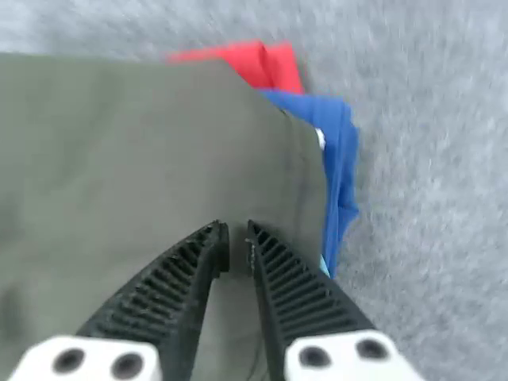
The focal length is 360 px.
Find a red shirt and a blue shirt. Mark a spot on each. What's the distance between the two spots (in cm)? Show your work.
Red shirt: pixel (254, 59), depth ≈ 21.0 cm
Blue shirt: pixel (337, 158), depth ≈ 19.2 cm
Offset in the image plane ≈ 7.3 cm
Depth offset = 21.0 - 19.2 = 1.8 cm
Distance = √(offset in the image plane² + depth offset²) = √(7.3² + 1.8²) = 7.5 cm
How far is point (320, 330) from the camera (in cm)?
8.5
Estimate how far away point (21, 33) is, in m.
0.22
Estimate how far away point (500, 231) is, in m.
0.25
